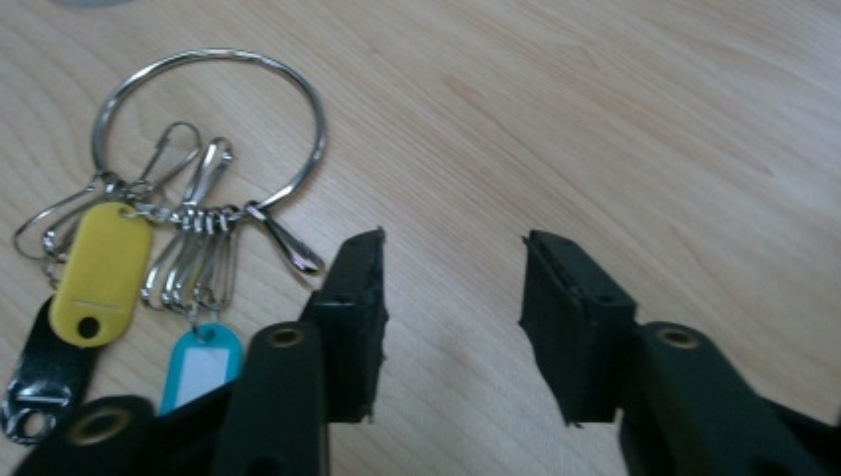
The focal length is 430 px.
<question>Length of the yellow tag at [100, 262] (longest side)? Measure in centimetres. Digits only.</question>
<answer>4.8</answer>
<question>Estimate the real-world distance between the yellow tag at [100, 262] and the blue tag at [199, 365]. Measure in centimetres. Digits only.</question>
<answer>4.7</answer>
